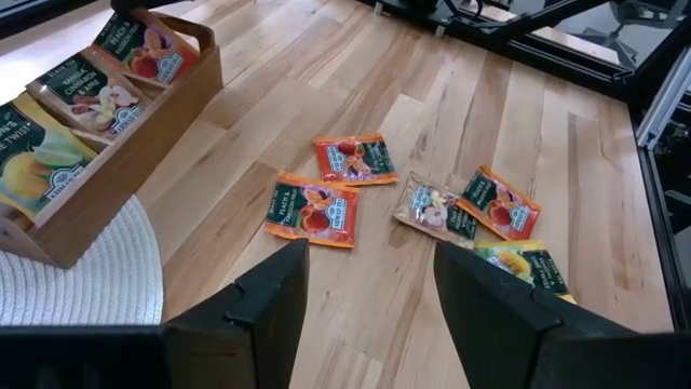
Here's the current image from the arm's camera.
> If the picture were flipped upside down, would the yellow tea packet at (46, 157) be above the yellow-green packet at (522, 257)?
no
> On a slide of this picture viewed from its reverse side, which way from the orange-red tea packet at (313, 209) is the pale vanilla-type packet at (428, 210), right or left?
left
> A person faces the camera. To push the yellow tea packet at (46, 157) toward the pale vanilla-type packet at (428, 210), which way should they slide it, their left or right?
left
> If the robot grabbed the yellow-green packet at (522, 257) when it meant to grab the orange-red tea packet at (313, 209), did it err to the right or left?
right
